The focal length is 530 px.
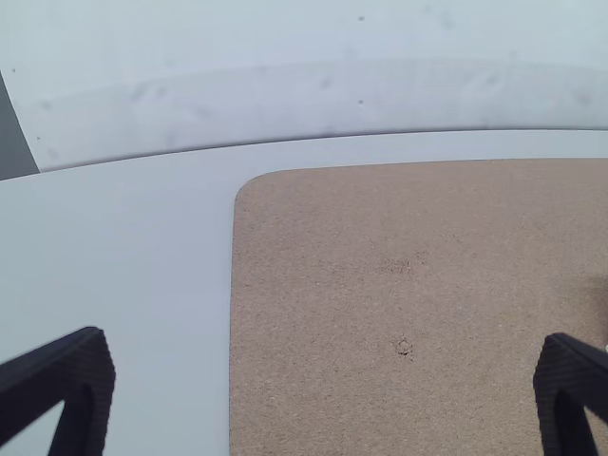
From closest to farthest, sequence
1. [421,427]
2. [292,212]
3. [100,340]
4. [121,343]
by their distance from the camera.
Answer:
[100,340], [421,427], [121,343], [292,212]

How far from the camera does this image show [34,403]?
0.214 ft

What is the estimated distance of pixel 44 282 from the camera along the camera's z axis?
40.0 centimetres

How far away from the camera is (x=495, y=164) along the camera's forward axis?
0.48m

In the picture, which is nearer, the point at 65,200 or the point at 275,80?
the point at 65,200

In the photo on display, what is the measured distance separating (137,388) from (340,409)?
14.5cm

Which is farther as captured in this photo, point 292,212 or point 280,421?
point 292,212

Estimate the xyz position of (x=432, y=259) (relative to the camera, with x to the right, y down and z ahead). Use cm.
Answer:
(8.3, 1.8, 40.9)

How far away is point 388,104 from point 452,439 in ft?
1.30

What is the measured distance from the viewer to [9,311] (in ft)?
1.24

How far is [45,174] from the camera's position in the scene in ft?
1.62

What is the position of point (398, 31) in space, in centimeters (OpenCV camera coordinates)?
(7.6, -22.0, 51.9)

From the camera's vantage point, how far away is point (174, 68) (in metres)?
0.52

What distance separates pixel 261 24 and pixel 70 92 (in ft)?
0.78

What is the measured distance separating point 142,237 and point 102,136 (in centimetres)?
21.0

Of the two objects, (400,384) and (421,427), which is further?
(400,384)

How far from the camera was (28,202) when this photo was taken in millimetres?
468

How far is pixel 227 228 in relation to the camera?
0.44 metres

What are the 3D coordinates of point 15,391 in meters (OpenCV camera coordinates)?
(-0.046, 0.023, 0.060)

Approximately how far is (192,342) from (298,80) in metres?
0.32

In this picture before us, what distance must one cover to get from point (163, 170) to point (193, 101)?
11.2cm

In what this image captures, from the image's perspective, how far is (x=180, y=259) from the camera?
0.41m

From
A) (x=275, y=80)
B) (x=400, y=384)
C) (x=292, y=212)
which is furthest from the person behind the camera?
(x=275, y=80)
